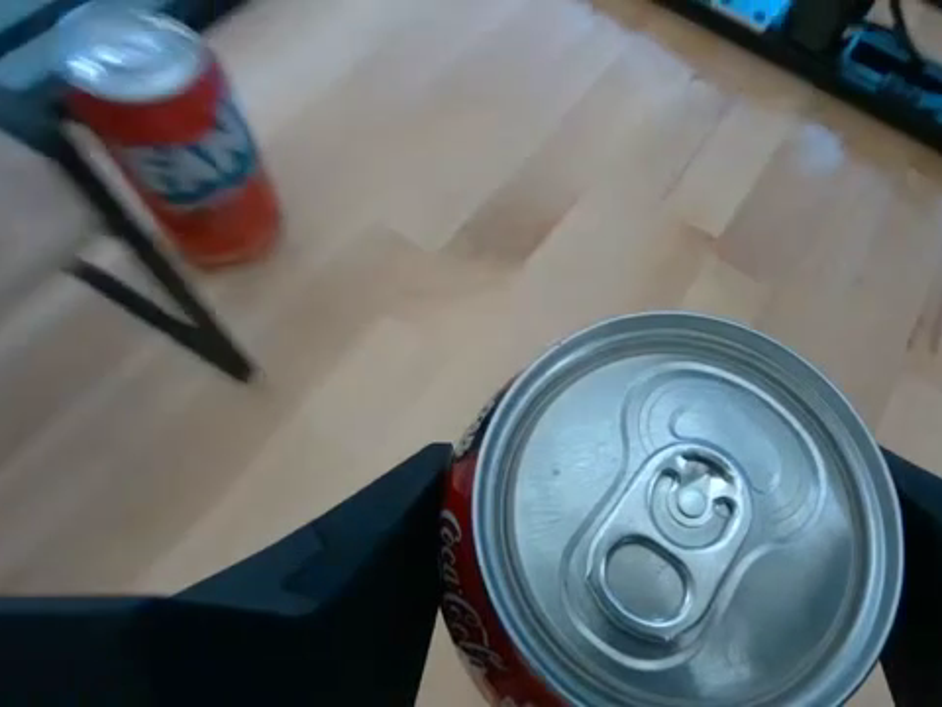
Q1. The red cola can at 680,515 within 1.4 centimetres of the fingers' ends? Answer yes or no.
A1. No.

